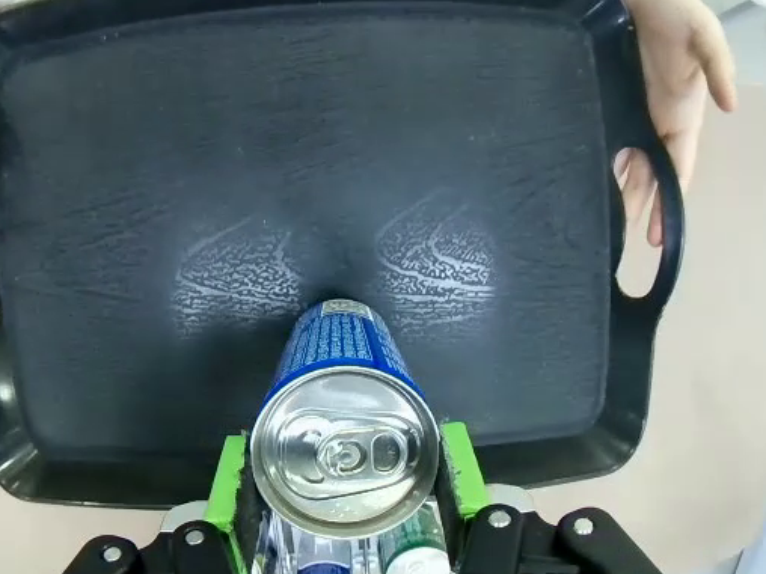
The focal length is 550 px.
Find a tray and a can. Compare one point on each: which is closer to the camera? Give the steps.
Tray: at (208, 149), depth ≈ 27.6 cm
Can: at (346, 431), depth ≈ 13.2 cm
Depths: 13.2 < 27.6
Answer: can
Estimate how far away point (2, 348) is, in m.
0.297
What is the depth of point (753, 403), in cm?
47.7
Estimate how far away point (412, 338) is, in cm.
29.1
